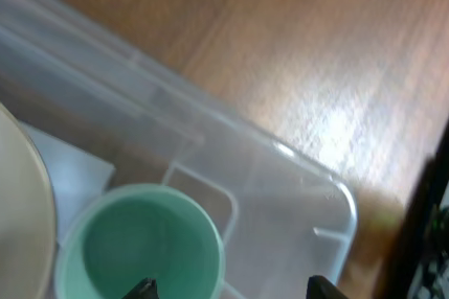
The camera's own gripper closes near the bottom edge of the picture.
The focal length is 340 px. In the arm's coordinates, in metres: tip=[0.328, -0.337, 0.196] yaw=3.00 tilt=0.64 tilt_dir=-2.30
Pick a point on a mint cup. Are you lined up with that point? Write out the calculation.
Mint cup: pixel (143, 235)
Spot straight below the gripper: (144, 231)
Offset right in the picture ~ 0.001 m
Offset up in the picture ~ -0.004 m
Picture right, in the arm's axes = (cos(yaw), sin(yaw)) = (cos(3.00), sin(3.00)) = (-0.990, 0.141)
Picture up, in the arm's axes = (-sin(yaw), cos(yaw)) = (-0.141, -0.990)
Move = offset right * picture right + offset up * picture up = 0.001 * (-0.990, 0.141) + (-0.004) * (-0.141, -0.990) = (0.000, 0.004) m
Goal = tip + move = (0.328, -0.337) + (0.000, 0.004) = (0.328, -0.333) m
Length of the move = sqrt(0.000**2 + 0.004**2) = 0.004 m
Lined up (within 0.02 m)? 0.004 < 0.02, so yes
